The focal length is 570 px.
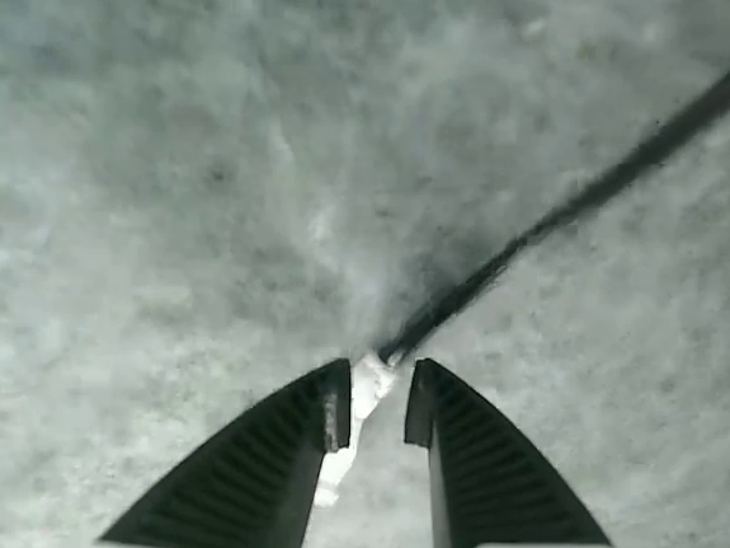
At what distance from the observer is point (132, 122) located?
0.098 m

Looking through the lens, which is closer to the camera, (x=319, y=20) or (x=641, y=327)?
(x=319, y=20)

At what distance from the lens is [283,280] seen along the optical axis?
0.392 ft

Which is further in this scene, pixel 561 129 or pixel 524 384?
pixel 524 384

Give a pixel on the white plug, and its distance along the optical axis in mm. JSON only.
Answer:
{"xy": [370, 378], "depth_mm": 138}

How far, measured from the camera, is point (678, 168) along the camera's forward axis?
111 millimetres

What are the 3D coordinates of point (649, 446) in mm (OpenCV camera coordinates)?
(81, 49, 164)

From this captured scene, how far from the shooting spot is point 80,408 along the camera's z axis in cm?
13.9

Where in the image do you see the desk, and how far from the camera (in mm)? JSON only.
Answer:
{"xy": [159, 172], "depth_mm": 103}

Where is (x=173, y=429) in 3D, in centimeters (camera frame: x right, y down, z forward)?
(-4.8, 3.9, 14.5)

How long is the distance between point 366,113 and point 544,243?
4.7 centimetres

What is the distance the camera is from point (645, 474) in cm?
17.2

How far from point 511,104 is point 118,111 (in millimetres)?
66

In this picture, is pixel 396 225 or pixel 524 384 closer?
pixel 396 225

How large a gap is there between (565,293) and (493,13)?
0.206 ft

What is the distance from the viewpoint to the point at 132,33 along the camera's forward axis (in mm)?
90

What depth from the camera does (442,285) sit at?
12.3 centimetres

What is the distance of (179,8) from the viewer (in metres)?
0.088

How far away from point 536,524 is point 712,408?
101 mm
